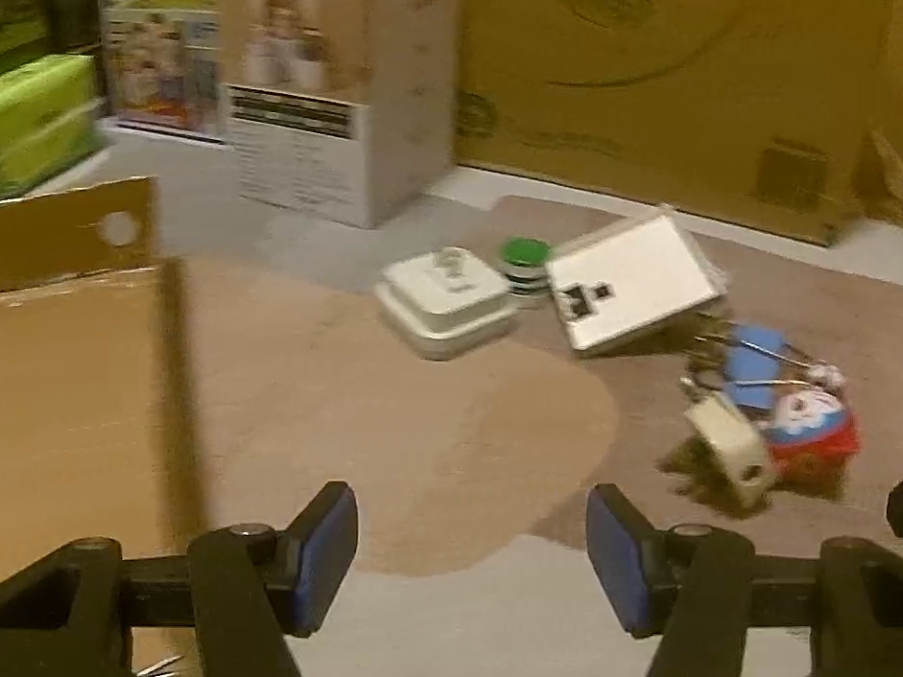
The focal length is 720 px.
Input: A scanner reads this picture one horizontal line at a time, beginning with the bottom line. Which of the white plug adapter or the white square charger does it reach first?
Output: the white plug adapter
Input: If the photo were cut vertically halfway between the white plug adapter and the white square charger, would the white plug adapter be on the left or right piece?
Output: right
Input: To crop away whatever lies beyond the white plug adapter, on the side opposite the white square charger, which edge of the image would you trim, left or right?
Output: right
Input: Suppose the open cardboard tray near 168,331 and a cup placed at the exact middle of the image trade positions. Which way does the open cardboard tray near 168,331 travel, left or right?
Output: right
